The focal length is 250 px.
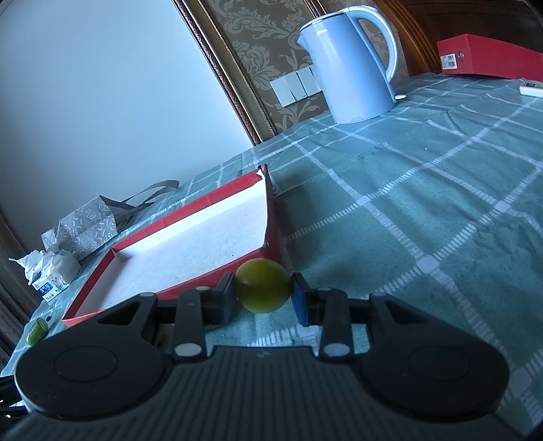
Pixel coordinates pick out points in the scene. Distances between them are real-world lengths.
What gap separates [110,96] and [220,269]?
826 millimetres

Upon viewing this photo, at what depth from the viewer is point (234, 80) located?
26.08 inches

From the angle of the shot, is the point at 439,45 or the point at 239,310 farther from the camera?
the point at 439,45

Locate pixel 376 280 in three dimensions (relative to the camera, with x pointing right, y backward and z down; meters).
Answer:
(0.077, -0.155, 0.043)

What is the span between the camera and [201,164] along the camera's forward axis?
0.806 m

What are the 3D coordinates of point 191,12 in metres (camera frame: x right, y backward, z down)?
(-0.211, -0.552, -0.609)

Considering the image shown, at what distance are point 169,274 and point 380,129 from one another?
383 mm

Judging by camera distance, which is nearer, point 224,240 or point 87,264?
point 224,240

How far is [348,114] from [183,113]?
515 mm

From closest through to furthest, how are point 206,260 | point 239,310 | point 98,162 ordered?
point 239,310
point 206,260
point 98,162

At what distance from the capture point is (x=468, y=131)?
23.4 centimetres

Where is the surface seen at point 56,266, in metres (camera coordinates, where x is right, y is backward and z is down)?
(-0.507, -0.462, 0.125)

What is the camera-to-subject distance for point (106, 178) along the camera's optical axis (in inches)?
31.10

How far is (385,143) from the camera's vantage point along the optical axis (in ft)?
1.032

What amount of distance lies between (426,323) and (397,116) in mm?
437

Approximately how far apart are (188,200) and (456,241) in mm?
482

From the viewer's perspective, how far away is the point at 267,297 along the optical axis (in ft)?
0.408

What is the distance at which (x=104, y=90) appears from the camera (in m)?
0.662

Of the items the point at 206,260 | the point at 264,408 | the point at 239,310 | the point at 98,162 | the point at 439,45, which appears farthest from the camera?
the point at 98,162

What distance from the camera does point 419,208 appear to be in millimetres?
185

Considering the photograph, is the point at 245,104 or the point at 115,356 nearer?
the point at 115,356

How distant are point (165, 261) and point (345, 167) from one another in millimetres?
270

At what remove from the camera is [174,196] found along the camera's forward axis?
2.103 feet
